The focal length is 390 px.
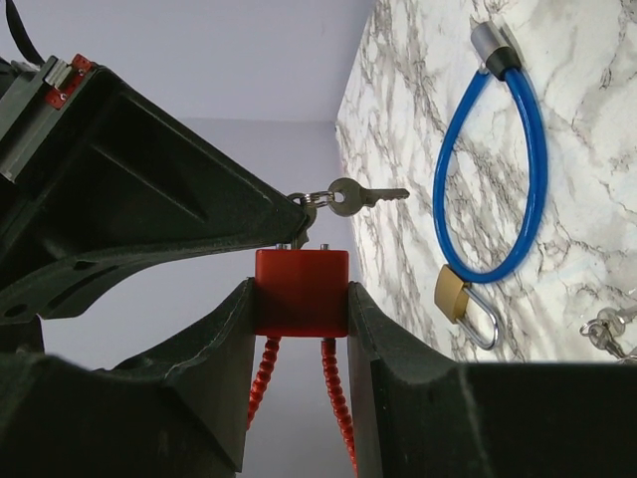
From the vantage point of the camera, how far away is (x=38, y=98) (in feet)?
0.425

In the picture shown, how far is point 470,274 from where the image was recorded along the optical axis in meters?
0.427

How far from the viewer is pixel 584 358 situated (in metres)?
0.297

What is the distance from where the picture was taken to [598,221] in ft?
0.923

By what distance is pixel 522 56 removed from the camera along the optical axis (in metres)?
0.349

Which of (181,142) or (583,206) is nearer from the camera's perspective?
(181,142)

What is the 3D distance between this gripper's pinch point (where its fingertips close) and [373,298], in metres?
0.621

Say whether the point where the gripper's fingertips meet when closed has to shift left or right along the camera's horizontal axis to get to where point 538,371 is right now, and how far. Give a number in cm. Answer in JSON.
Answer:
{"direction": "right", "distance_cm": 2.5}

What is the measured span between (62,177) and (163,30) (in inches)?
29.19

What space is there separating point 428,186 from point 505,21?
0.212 meters

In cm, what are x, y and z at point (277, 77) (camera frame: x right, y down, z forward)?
(-9.8, -37.1, 86.5)

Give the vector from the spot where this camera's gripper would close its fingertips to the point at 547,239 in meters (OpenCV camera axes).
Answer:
(0.199, -0.022, 0.179)

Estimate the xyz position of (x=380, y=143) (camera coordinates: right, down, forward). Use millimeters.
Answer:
(106, -177, 692)

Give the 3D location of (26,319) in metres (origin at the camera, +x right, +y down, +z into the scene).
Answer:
(-0.117, 0.030, 0.153)

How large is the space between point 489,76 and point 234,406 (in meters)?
0.412

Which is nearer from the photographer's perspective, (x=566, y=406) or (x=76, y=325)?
(x=566, y=406)

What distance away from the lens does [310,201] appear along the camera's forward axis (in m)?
0.156

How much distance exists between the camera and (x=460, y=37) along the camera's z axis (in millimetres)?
442

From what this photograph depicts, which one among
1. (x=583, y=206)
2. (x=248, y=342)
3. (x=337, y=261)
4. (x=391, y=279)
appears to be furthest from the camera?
(x=391, y=279)

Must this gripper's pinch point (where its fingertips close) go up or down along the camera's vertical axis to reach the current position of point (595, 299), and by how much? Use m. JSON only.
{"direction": "down", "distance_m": 0.022}

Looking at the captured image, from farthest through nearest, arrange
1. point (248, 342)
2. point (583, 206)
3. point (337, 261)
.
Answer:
point (583, 206)
point (337, 261)
point (248, 342)

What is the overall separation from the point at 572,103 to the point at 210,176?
0.296 meters

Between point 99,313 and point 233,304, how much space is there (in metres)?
0.697

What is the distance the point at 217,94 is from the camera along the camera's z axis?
0.883 metres

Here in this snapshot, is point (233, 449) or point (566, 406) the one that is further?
point (233, 449)

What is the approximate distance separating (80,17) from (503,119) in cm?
74.4

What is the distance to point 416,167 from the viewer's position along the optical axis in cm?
56.1
